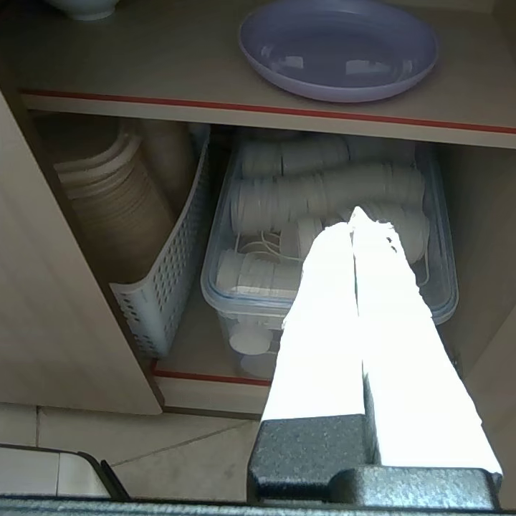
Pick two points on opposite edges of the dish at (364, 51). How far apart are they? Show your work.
Actual span ~ 19.4 cm
Edge pixels: (242, 51), (438, 51)
Apparent span = 438 - 242 = 196 px
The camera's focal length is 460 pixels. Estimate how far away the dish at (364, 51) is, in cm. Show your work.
Depth = focal length * actual span / apparent span = 460 * 19.4 / 196 = 45.5 cm
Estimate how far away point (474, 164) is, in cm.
57.6
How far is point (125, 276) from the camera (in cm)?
57.6
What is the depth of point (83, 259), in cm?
39.9
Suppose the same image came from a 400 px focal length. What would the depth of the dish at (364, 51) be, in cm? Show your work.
Depth = focal length * actual span / apparent span = 400 * 19.4 / 196 = 39.6 cm
